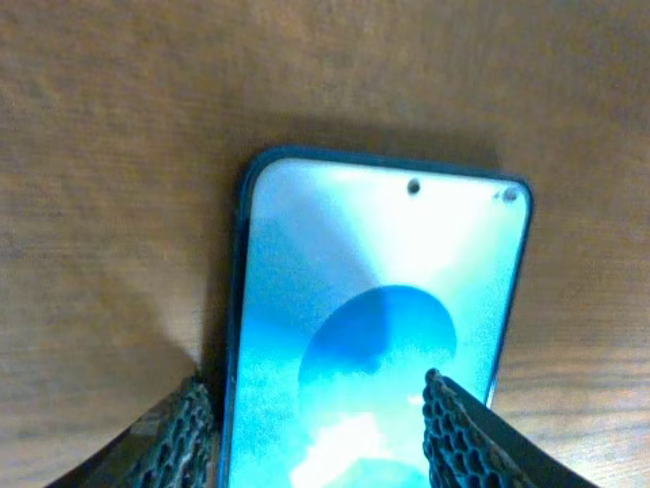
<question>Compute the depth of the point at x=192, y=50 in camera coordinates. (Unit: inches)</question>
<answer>Close to 3.2 inches.</answer>
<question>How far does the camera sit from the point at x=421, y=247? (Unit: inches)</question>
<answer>The depth is 4.0 inches.</answer>
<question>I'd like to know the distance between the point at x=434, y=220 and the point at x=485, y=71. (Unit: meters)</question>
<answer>roughly 0.042 meters</answer>
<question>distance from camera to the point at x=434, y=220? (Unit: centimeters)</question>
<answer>Estimated at 10.1 centimeters.</answer>
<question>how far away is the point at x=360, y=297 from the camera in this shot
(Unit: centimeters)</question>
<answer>About 9.8 centimeters from the camera.</answer>
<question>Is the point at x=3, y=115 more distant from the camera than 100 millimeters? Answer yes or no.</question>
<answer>no</answer>
